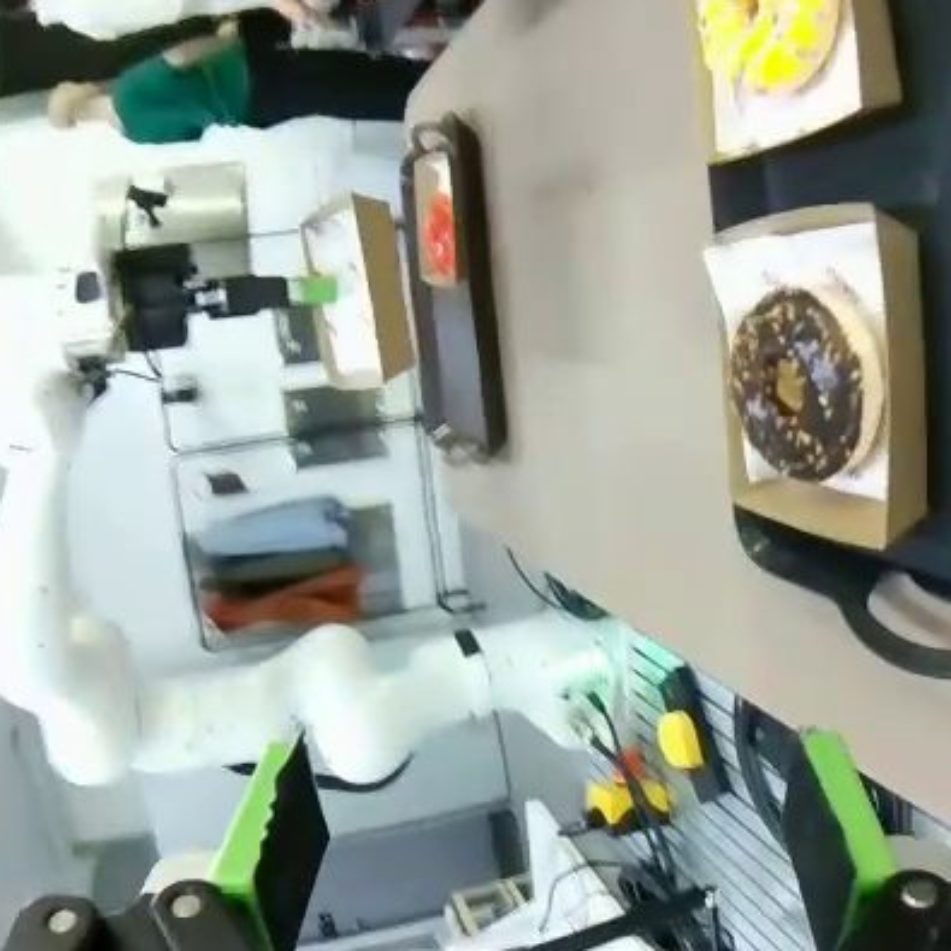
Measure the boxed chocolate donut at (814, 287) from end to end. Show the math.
Physical size ≈ 14.7 cm
Edges: (808, 210), (831, 537)
Size in the image = sqrt((831 - 808)^2 + (537 - 210)^2) = 328 px
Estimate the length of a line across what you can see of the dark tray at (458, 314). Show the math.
Physical size ≈ 39.8 cm
Edges: (435, 123), (469, 460)
Size in the image = sqrt((469 - 435)^2 + (460 - 123)^2) = 339 px
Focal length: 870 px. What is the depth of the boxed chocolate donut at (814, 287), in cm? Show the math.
Depth = focal length * physical size / size in the image = 870 * 14.7 / 328 = 39.0 cm
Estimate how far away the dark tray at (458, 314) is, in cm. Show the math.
Depth = focal length * physical size / size in the image = 870 * 39.8 / 339 = 102.1 cm
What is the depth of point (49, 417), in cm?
66.9
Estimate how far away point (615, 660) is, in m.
1.065
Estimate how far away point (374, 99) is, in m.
2.760
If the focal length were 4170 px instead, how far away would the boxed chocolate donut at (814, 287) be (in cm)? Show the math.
Depth = focal length * physical size / size in the image = 4170 * 14.7 / 328 = 186.9 cm
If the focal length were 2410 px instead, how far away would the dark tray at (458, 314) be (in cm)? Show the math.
Depth = focal length * physical size / size in the image = 2410 * 39.8 / 339 = 282.9 cm
